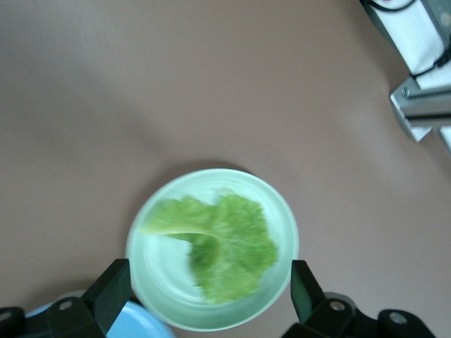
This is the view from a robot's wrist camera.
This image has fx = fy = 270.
- Are the fingertips left or right of the lettuce from this viewpoint?
= left
- hey, in this photo is the lettuce on the left or right side of the mint green plate at 163,285?
= right
- Is 10 centimetres of forward travel too little to carry the fingertips to the point where they line up with the mint green plate at 163,285? Return a boolean.
= True
- Should the gripper move up or down in the image if it needs to get closer to the mint green plate at 163,285?
= down
